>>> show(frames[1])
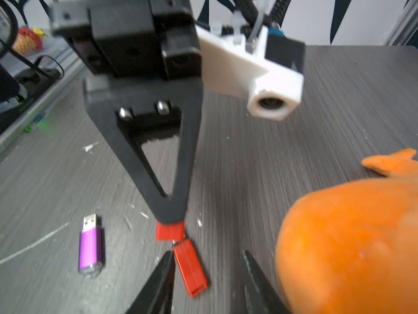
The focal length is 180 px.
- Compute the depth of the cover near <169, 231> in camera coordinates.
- 10.6 cm
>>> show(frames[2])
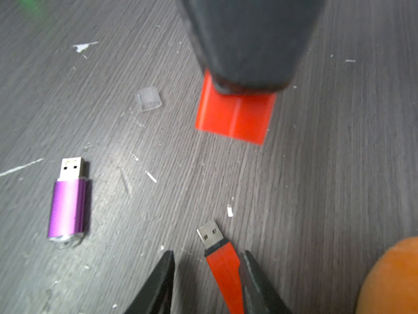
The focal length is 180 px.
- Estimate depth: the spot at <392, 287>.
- 7.3 cm
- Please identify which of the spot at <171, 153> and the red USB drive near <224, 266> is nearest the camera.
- the red USB drive near <224, 266>
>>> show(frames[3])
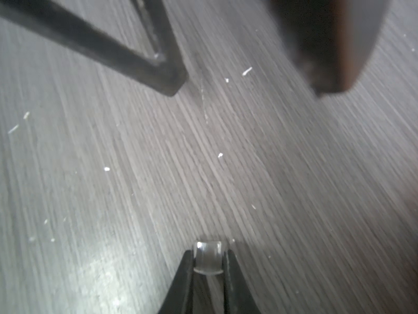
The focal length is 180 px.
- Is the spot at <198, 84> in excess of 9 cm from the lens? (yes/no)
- yes
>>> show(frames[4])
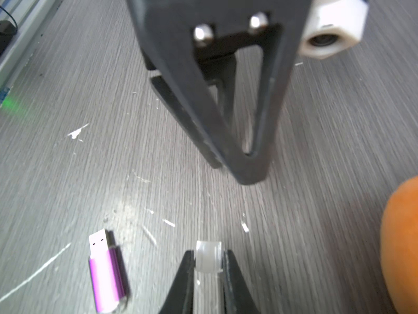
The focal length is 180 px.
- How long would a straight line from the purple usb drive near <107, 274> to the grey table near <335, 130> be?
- 20.9 cm
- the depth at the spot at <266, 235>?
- 12.5 cm
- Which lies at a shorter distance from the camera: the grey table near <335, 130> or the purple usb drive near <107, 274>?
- the purple usb drive
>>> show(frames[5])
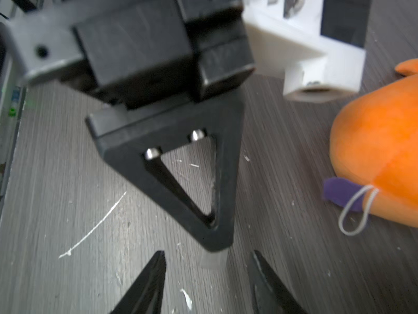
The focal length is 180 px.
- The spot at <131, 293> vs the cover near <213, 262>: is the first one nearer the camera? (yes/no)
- yes
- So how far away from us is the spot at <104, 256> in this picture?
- 16.3 cm
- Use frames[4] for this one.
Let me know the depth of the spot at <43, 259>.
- 13.0 cm
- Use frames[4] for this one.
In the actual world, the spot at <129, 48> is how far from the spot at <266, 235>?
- 25.3 cm
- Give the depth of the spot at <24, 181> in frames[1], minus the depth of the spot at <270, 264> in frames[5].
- 5.4 cm
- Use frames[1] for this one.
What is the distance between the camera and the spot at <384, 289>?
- 6.9 cm
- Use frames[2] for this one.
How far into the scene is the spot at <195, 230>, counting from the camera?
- 11.1 cm
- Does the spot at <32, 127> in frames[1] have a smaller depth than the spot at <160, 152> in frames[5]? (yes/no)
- no
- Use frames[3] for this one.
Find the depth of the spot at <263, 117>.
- 12.5 cm
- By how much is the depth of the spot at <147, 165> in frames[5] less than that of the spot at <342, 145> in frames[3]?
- 4.3 cm
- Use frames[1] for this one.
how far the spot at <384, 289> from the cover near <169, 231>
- 10.1 cm
